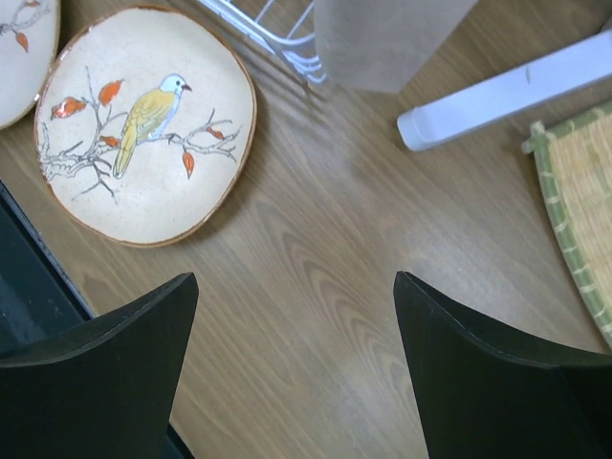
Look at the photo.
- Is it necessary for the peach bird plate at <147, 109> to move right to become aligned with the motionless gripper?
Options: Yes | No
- Yes
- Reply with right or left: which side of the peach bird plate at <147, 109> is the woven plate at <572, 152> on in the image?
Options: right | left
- right
